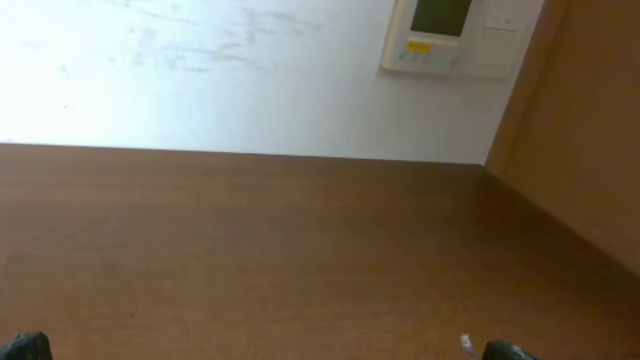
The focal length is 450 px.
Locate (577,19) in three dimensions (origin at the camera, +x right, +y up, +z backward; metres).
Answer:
(0.355, 0.222, -0.665)

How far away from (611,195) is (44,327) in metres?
0.656

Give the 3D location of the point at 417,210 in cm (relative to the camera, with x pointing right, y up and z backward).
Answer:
(12.5, -4.0, -59.3)

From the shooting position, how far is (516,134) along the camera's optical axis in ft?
2.462

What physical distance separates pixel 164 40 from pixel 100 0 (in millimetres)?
83

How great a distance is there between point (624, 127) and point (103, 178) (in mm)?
644

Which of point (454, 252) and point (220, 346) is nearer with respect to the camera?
point (220, 346)

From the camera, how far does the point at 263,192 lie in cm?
54.6

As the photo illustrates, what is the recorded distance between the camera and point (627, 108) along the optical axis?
1.966 feet

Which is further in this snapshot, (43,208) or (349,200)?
(349,200)

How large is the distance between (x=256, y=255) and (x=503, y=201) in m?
0.416

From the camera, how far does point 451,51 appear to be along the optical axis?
677mm

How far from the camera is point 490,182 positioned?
738 mm

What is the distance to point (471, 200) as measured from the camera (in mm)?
658

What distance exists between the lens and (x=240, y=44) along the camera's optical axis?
569 mm

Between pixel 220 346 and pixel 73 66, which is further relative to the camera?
pixel 73 66

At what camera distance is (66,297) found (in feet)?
1.059

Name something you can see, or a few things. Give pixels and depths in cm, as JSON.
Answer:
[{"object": "wall thermostat", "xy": [436, 22], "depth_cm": 64.7}, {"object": "wooden side panel", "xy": [616, 129], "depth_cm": 60.9}]
